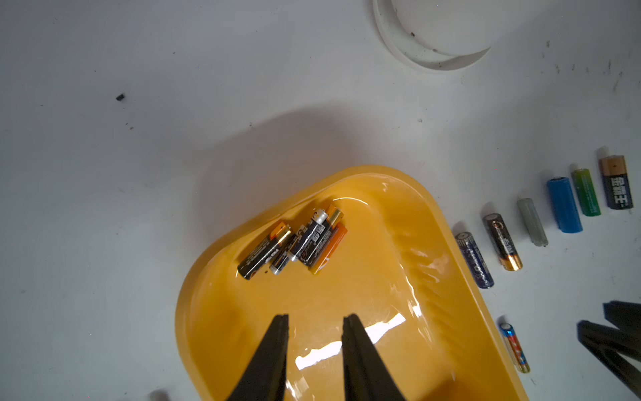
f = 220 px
<question>In the direction the gripper is pointing, how far off is the clustered batteries at column 305, row 243, in inches? Roughly is fine. Leave out the unit.</question>
<answer>3</answer>
<question>How far must the arm move sideways so the gripper is aligned with the storage box at column 347, row 288, in inches? Roughly is fine.</question>
<answer>1 to the right</answer>
<question>Find the depth of the storage box at column 347, row 288. I need it in inches. Roughly is fine. Leave out the unit.</question>
<answer>8</answer>
